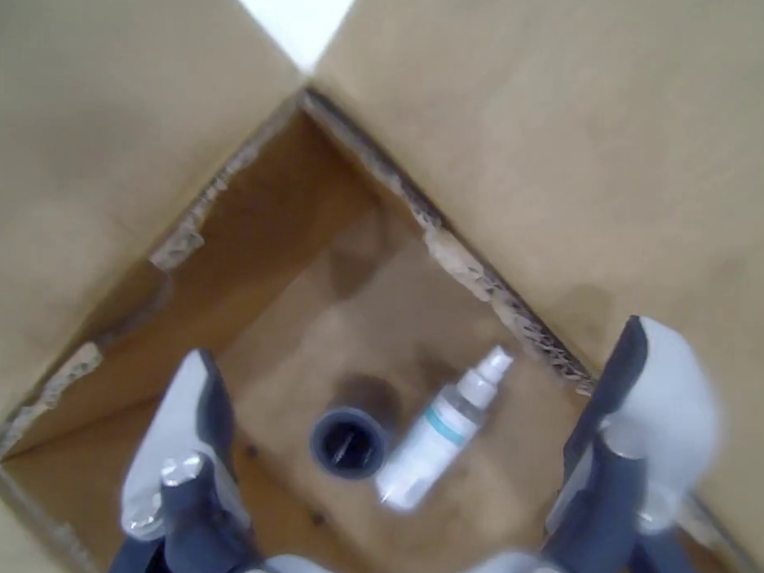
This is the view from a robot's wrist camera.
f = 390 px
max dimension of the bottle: 14 cm
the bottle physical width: 4 cm
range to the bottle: 27 cm
